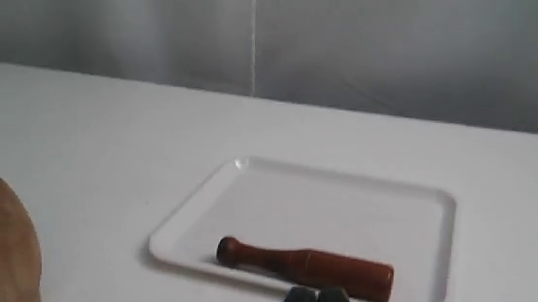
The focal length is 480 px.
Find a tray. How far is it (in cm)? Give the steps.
Location: (269, 203)
Edge pixels: (186, 199), (453, 263)
Apparent size = sqrt((453 - 186)**2 + (263 - 199)**2) = 275 px
Physical size ~ 26.3 cm
Depth = focal length * physical size / apparent size = 480 * 26.3 / 275 = 45.9 cm
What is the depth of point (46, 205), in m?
0.48
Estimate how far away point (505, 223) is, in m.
0.48
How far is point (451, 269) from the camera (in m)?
0.41
